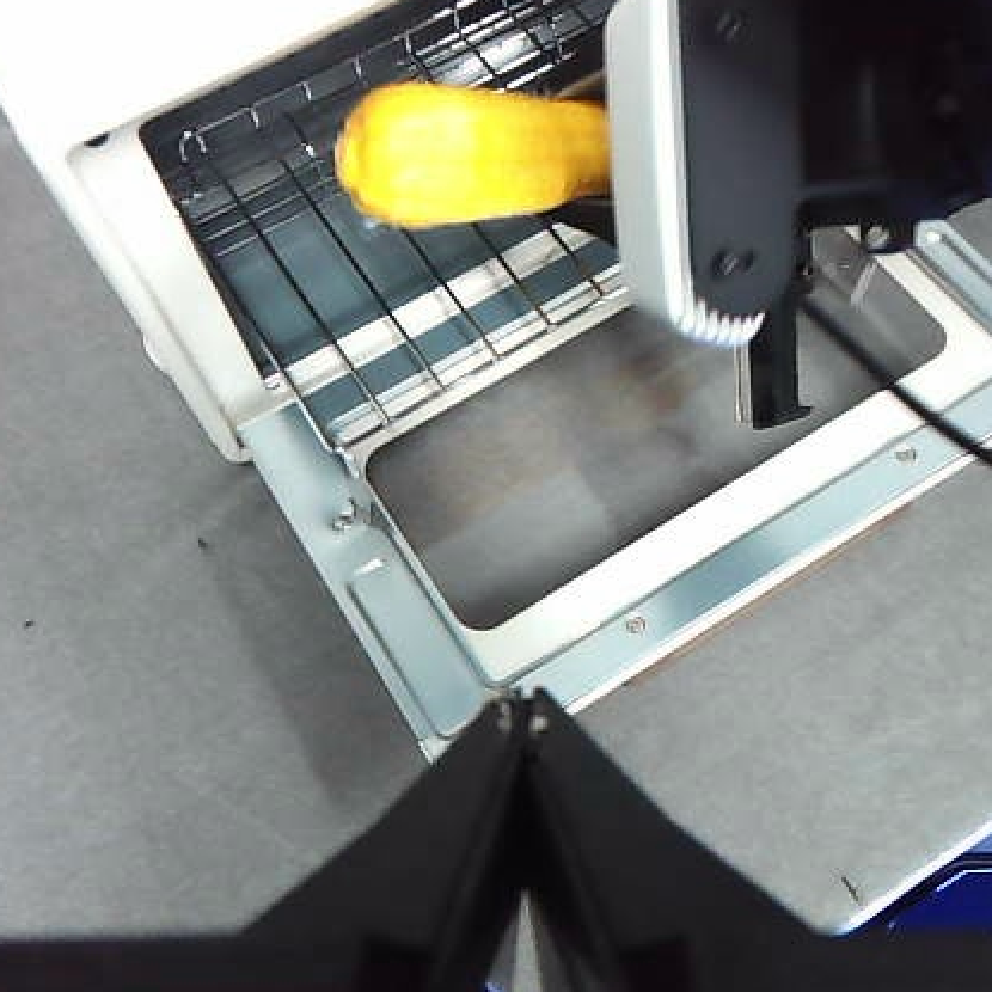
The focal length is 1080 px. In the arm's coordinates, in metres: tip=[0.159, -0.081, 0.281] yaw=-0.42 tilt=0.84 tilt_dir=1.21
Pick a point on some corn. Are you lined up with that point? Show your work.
Corn: at (426, 156)
Where the gripper would land if lowered straight down: (583, 974)
Error right in the picture ≈ -0.023 m
Error up in the picture ≈ 0.135 m
Picture right, in the arm's axes = (cos(yaw), sin(yaw)) = (cos(-0.42), sin(-0.42)) = (0.913, -0.408)
Picture up, in the arm's axes = (-sin(yaw), cos(yaw)) = (0.408, 0.913)
Move = error right × picture right + error up × picture up = -0.023 × (0.913, -0.408) + 0.135 × (0.408, 0.913) = (0.034, 0.133) m
Target = tip + move = (0.159, -0.081) + (0.034, 0.133) = (0.193, 0.052) m
Distance to move = √(0.034² + 0.133²) = 0.137 m
Lined up (within 0.02 m)? 0.137 ≥ 0.02, so no
